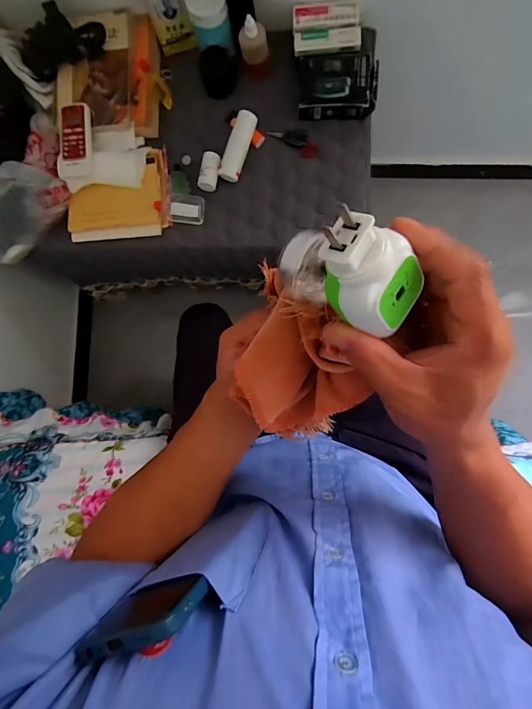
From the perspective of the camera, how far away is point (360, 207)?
64.9 centimetres

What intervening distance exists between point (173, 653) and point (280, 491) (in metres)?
0.156

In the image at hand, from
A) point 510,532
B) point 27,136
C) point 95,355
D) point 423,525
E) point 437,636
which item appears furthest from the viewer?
point 95,355

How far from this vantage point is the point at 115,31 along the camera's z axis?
0.633 m

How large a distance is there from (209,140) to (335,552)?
70.2cm

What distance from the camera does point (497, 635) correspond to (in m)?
0.214

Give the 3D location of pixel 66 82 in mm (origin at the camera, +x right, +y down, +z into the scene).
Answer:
(-372, -506, 648)

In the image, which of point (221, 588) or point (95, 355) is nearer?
point (221, 588)

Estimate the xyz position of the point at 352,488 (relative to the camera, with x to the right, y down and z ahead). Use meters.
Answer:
(0.088, 0.138, 0.356)

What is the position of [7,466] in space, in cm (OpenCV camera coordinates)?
(-46.3, 20.0, 62.3)

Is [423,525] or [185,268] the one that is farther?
[185,268]

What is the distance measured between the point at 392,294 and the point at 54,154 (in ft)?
2.415

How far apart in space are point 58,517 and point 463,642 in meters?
0.689

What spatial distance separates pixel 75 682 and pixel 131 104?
797 millimetres

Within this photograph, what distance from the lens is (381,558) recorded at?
0.266 meters

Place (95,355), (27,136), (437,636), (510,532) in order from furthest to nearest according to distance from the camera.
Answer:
1. (95,355)
2. (27,136)
3. (510,532)
4. (437,636)

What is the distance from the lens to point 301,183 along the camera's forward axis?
2.113ft

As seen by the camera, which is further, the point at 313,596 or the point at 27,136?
the point at 27,136

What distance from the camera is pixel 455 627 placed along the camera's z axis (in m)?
0.216

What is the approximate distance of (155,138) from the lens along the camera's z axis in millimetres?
679

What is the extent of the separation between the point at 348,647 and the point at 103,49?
0.918 metres

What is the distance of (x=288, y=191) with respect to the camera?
64.3 cm

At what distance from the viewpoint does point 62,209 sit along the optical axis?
25.98 inches
